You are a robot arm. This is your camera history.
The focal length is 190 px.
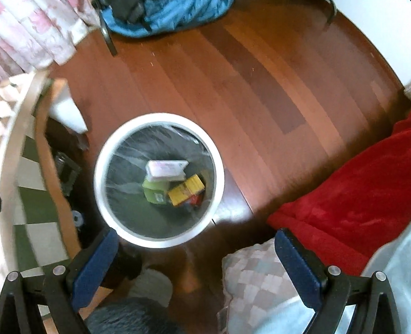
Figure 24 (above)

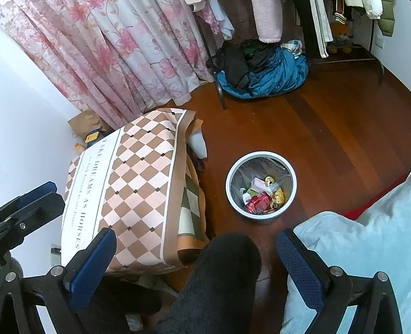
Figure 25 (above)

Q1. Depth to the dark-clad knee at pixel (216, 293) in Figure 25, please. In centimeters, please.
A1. approximately 32.4 centimetres

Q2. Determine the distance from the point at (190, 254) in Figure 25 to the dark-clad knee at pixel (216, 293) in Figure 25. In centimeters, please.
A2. approximately 16.3 centimetres

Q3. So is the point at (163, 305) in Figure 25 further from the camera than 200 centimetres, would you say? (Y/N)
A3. N

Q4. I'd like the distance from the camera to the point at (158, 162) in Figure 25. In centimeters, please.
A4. approximately 59.4 centimetres

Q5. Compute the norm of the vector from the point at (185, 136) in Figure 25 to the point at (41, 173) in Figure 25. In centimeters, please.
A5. approximately 95.9 centimetres

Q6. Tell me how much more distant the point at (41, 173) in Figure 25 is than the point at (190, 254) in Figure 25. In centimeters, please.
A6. approximately 41.3 centimetres

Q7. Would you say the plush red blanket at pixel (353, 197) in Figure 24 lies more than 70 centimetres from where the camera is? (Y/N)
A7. N

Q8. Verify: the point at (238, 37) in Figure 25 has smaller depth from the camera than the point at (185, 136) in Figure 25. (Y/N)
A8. N

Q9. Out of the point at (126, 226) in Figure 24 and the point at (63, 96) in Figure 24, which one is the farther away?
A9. the point at (63, 96) in Figure 24

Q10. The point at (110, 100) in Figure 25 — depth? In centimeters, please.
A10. approximately 111.5 centimetres

